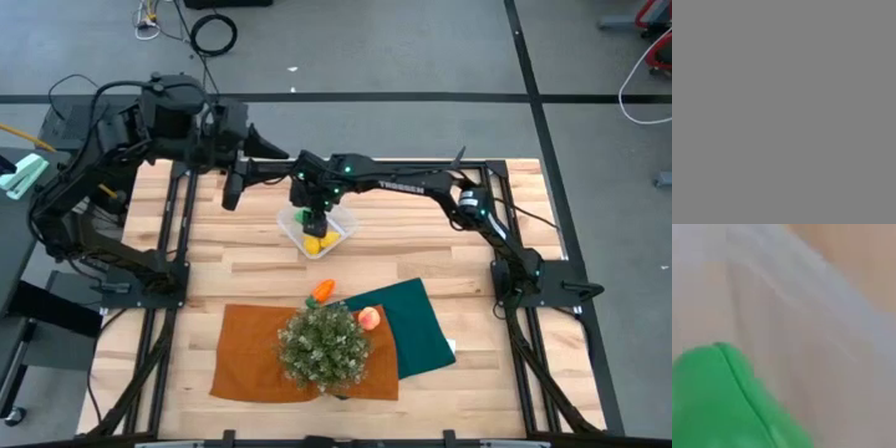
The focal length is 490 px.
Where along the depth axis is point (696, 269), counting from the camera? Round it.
0.20 m
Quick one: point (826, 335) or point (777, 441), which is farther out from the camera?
point (826, 335)
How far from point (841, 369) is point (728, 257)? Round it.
0.06 m
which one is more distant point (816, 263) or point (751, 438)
point (816, 263)
